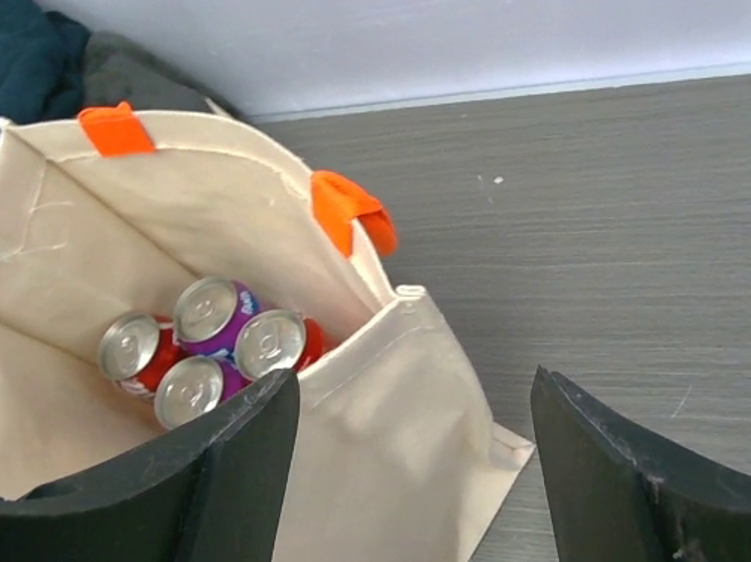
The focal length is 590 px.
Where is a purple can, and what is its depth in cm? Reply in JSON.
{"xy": [215, 307], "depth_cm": 42.9}
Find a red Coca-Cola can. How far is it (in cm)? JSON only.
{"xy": [138, 349], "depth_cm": 42.4}
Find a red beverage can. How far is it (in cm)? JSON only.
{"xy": [282, 337], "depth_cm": 40.0}
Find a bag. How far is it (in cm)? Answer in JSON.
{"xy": [111, 207], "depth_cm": 41.5}
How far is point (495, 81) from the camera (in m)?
0.61
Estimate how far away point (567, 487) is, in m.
0.12
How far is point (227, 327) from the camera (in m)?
0.42
